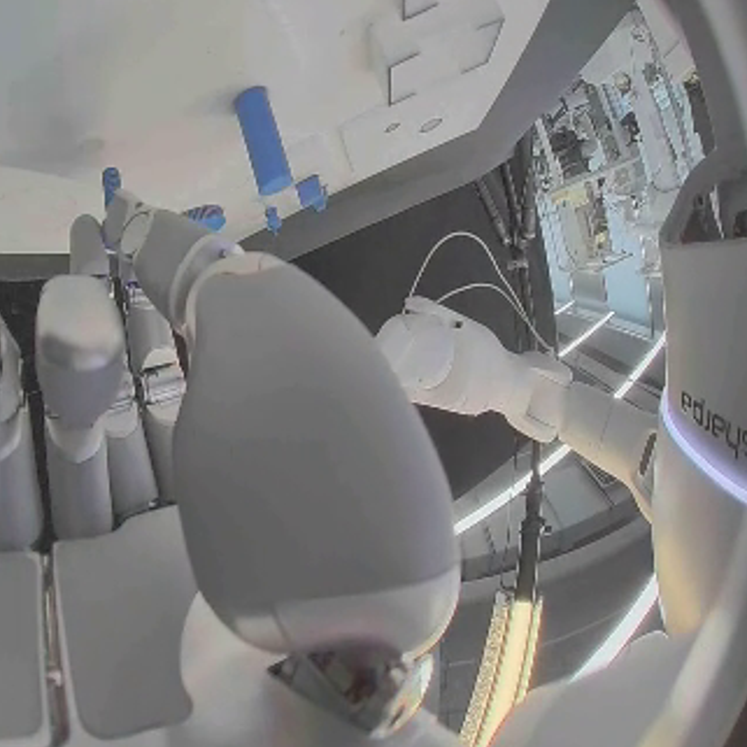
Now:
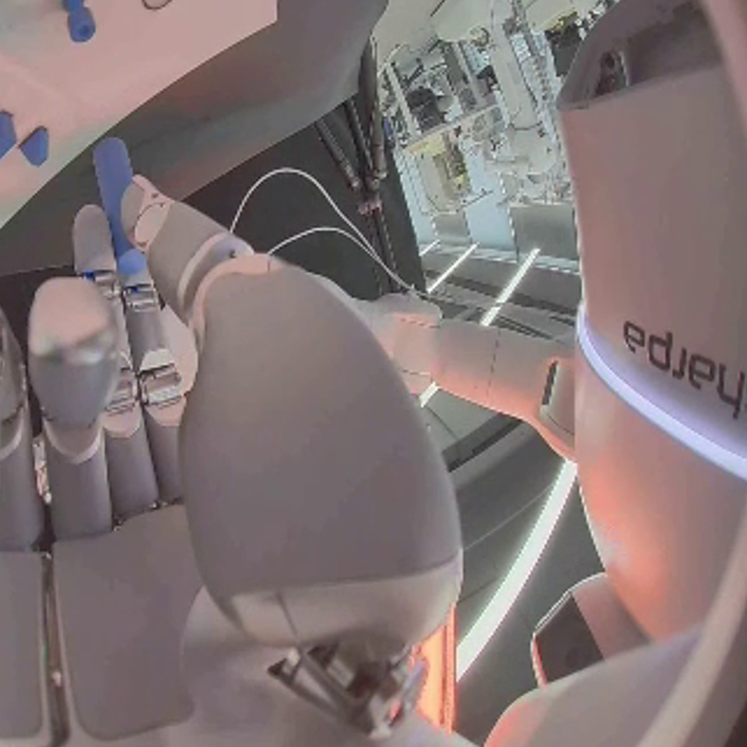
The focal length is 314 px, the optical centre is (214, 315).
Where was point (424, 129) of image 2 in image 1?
[567, 176]
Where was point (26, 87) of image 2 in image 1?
[335, 160]
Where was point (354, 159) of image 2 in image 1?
[506, 217]
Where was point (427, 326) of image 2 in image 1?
[558, 385]
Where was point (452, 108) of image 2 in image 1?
[595, 155]
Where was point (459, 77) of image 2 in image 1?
[603, 122]
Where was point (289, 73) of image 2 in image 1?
[471, 152]
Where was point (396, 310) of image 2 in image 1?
[536, 366]
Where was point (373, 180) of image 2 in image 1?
[522, 239]
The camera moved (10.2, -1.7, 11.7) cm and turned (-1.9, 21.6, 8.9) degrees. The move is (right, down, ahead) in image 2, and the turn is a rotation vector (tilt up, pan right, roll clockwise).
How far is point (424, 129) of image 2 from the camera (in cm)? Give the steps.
Match in image 1: (567, 176)
Lens distortion: too large to triangulate
Depth by eye: about 268.8 cm
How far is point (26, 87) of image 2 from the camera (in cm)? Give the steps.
Match in image 1: (335, 160)
Lens distortion: too large to triangulate
Depth by eye: about 15.0 cm
